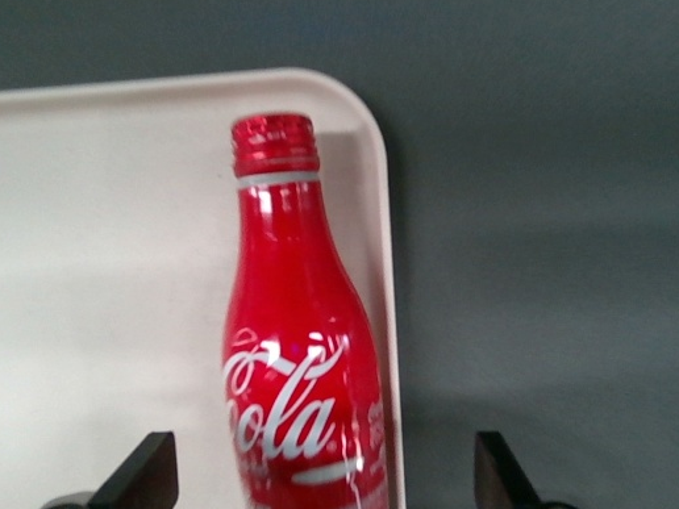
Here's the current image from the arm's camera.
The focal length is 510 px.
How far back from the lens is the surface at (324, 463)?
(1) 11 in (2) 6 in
(2)
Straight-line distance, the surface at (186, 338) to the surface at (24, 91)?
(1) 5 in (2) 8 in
(1)
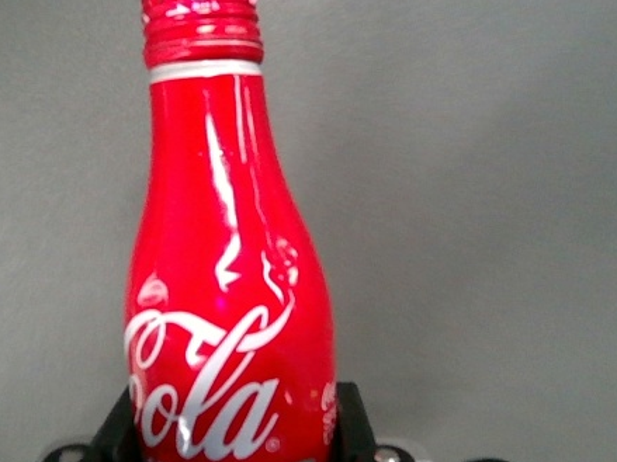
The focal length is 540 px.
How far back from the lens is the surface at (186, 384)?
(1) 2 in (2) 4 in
(2)
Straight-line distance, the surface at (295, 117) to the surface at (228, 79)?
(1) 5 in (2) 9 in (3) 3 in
(1)
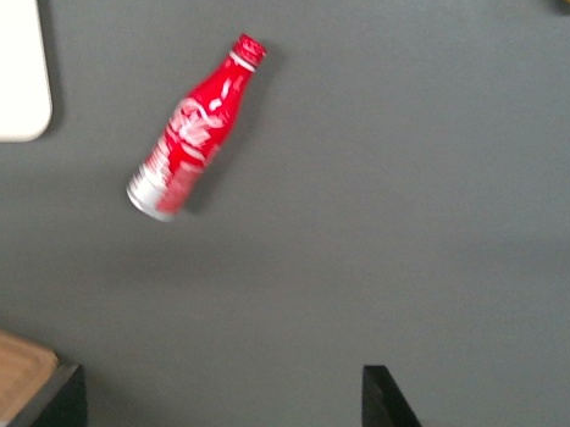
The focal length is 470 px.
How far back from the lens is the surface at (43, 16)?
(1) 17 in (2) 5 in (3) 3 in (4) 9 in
(1)
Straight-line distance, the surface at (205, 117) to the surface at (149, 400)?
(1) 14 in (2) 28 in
(1)
